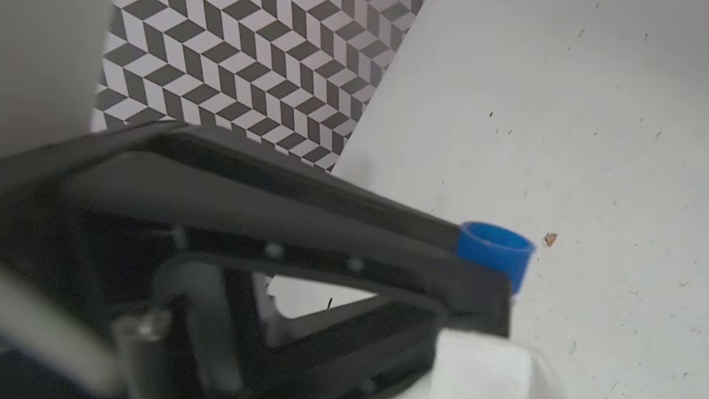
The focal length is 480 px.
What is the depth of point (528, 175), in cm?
38.2
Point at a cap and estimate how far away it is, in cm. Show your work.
Location: (493, 246)
Opposite edges: (461, 227), (526, 270)
Apparent size = sqrt((526 - 461)**2 + (270 - 227)**2) = 78 px
Physical size ~ 1.7 cm
Distance = focal length * physical size / apparent size = 480 * 1.7 / 78 = 10.5 cm
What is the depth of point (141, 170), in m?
0.087
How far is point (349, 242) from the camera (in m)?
0.092
